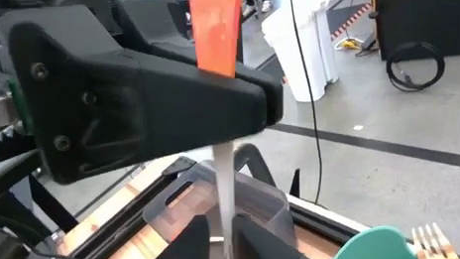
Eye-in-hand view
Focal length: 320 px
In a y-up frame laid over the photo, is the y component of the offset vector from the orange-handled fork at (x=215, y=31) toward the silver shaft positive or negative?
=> negative
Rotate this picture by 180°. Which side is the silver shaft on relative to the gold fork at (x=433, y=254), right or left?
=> right
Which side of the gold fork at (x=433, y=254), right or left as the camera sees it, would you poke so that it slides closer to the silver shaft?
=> right
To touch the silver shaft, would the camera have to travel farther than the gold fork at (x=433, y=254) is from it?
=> no
